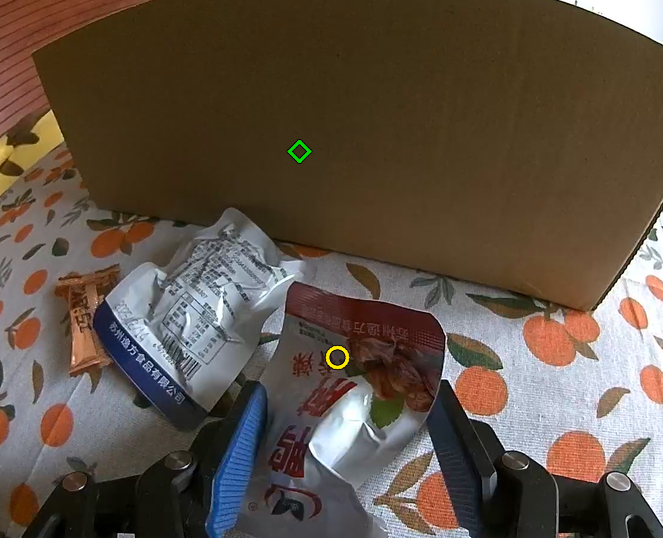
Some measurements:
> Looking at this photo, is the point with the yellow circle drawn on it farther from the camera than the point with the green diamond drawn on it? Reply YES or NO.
NO.
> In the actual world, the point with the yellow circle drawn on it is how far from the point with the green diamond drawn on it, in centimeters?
7.7cm.
